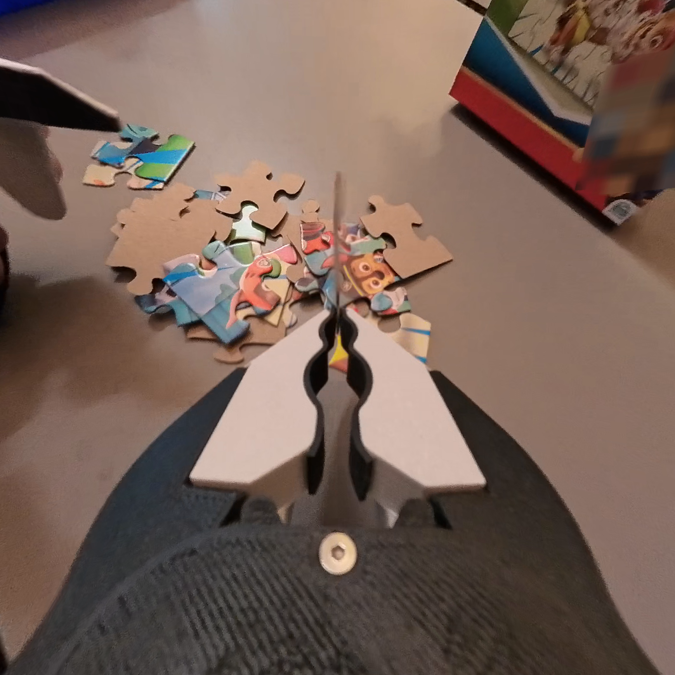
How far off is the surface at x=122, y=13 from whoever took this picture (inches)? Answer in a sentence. The distance from the camera to the surface at x=122, y=13 comes out to 12.4 in.
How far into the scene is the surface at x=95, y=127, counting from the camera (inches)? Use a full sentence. From where the picture was taken, the surface at x=95, y=127 is about 4.5 in away.
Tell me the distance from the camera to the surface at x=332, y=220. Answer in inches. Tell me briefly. The camera depth at the surface at x=332, y=220 is 9.1 in.
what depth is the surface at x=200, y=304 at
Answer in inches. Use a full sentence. Looking through the camera, the surface at x=200, y=304 is about 7.5 in away.
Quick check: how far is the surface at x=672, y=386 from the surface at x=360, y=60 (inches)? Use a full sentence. In the real scene, the surface at x=672, y=386 and the surface at x=360, y=60 are separated by 14.7 in, point to point.
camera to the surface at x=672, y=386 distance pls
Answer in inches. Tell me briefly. The camera depth at the surface at x=672, y=386 is 7.6 in.
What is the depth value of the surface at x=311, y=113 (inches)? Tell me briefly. The camera depth at the surface at x=311, y=113 is 10.8 in.
